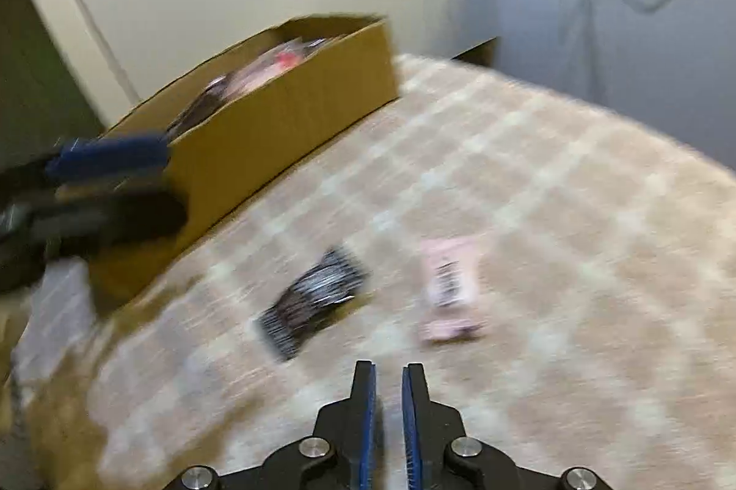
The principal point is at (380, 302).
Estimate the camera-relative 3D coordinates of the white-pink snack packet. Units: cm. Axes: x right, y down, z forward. (3.0, -0.8, 16.4)
